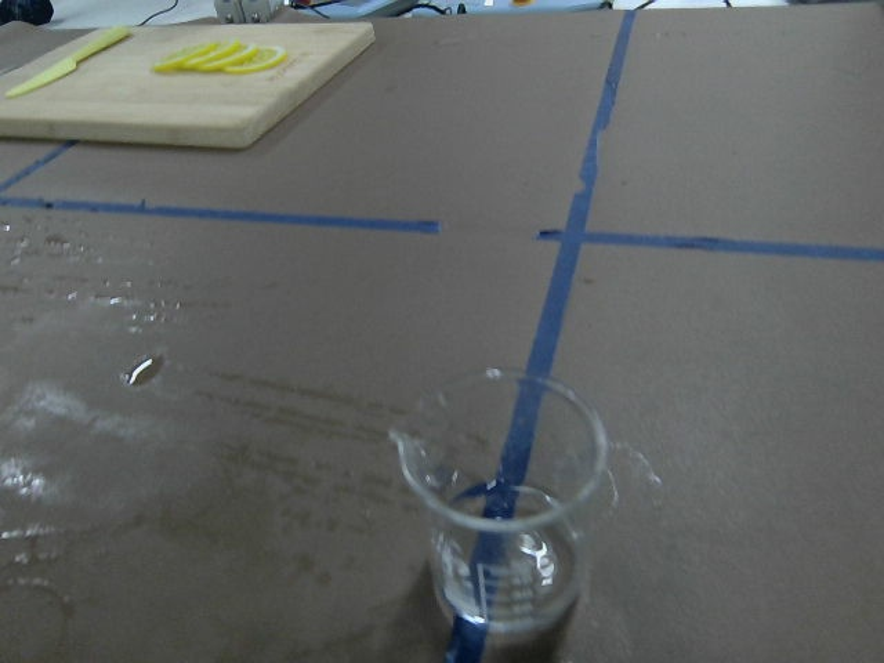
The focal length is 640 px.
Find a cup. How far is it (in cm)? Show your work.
Pixel: (502, 448)
Opposite edges: (430, 523), (603, 473)
Size in pixels = √((603 − 430)² + (523 − 473)²) = 180 px
Physical size ≈ 6.0 cm
Distance from the camera = focal length × physical size ÷ size in pixels = 640 × 6.0 ÷ 180 = 21.3 cm
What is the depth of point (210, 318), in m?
0.304
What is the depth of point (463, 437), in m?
0.235
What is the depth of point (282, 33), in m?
0.603
